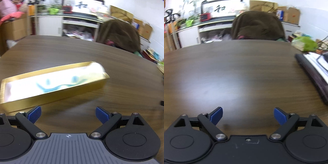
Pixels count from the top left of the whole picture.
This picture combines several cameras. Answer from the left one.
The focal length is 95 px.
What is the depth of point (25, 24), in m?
1.23
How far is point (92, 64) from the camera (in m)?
0.30
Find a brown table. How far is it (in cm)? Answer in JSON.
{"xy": [67, 55], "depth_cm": 42.9}
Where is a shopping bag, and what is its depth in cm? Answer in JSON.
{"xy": [55, 82], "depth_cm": 24.1}
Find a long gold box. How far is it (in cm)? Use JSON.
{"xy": [54, 94], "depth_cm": 23.3}
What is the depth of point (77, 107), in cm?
24.9
